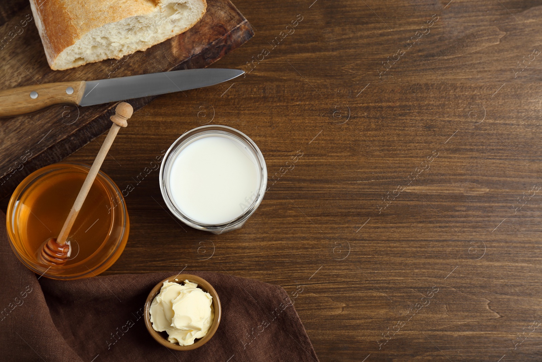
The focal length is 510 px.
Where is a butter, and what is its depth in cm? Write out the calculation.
Pixel: (182, 312)
Edge pixels: (158, 294), (208, 330)
Span in the image = sqrt((208 - 158)^2 + (330 - 294)^2) = 62 px
True span ≈ 5.0 cm
Depth = focal length * true span / span in the image = 510 * 5.0 / 62 = 41.1 cm
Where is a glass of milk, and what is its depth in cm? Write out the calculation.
Pixel: (213, 178)
Edge pixels: (175, 215), (253, 141)
Span in the image = sqrt((253 - 175)^2 + (215 - 141)^2) = 108 px
True span ≈ 9.1 cm
Depth = focal length * true span / span in the image = 510 * 9.1 / 108 = 43.0 cm
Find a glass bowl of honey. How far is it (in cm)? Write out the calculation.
Pixel: (53, 212)
Edge pixels: (9, 202), (127, 239)
Span in the image = sqrt((127 - 9)^2 + (239 - 202)^2) = 124 px
True span ≈ 10.5 cm
Depth = focal length * true span / span in the image = 510 * 10.5 / 124 = 43.2 cm
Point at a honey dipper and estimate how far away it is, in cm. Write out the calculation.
Pixel: (61, 244)
Edge pixels: (47, 265), (127, 103)
Span in the image = sqrt((127 - 47)^2 + (265 - 103)^2) = 181 px
True span ≈ 14.4 cm
Depth = focal length * true span / span in the image = 510 * 14.4 / 181 = 40.6 cm
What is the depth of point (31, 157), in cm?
44.9
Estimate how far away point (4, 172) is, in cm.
44.8
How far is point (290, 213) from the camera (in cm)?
48.2
